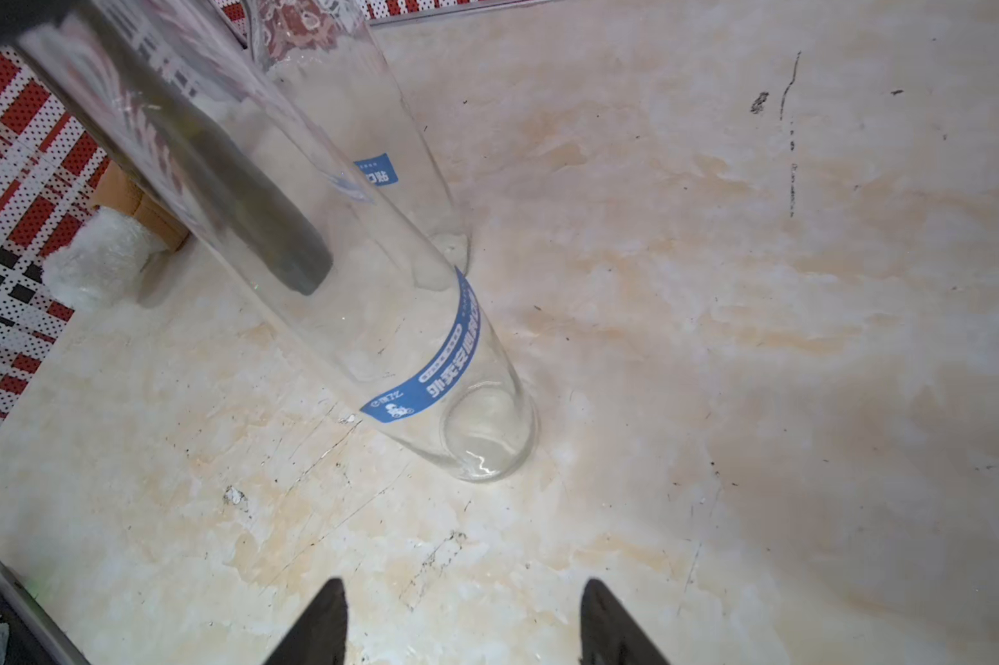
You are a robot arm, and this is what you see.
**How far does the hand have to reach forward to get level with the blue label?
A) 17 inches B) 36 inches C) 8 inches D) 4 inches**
D

